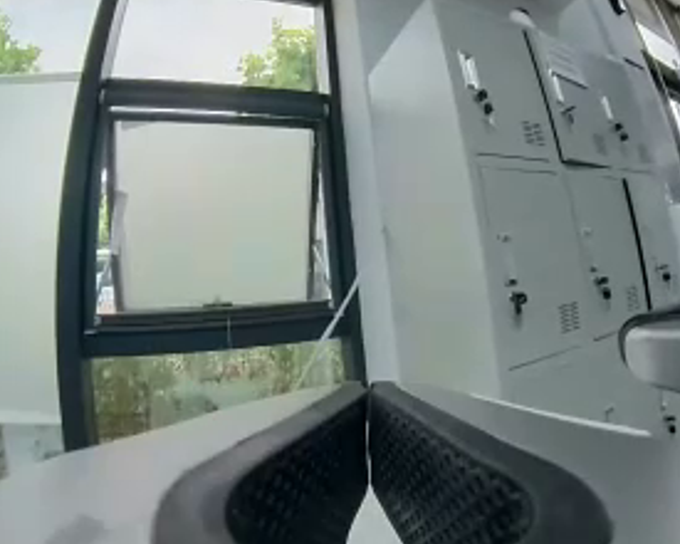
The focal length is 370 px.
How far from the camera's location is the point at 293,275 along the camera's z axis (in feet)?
4.722

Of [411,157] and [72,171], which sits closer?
[411,157]

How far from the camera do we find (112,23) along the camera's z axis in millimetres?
1081

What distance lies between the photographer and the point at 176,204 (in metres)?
1.293

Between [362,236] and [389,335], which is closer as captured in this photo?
[389,335]

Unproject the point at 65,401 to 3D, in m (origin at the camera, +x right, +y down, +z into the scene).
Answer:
(-0.802, 0.410, 0.975)

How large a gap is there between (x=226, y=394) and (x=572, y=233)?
3.826 ft

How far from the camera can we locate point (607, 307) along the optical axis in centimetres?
81.3

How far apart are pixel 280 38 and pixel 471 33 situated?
0.975 m

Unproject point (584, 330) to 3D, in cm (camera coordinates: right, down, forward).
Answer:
(55.8, 15.2, 77.6)

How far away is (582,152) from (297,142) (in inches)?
40.71

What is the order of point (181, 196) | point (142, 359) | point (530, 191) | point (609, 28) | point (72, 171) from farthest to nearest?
point (609, 28) → point (181, 196) → point (142, 359) → point (72, 171) → point (530, 191)

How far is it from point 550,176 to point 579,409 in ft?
1.780

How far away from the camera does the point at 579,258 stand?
0.795 m

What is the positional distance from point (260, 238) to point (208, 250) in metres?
0.197

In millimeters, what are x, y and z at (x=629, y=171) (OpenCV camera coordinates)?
(880, -273, 927)

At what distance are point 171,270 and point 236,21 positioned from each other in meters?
1.081

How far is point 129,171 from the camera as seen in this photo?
4.051 ft

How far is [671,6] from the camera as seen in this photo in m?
3.127

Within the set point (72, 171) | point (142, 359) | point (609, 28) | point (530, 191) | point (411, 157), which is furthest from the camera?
point (609, 28)

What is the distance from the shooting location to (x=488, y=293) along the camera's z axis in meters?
0.693

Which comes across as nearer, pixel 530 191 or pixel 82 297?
pixel 530 191

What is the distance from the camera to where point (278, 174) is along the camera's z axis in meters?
1.417
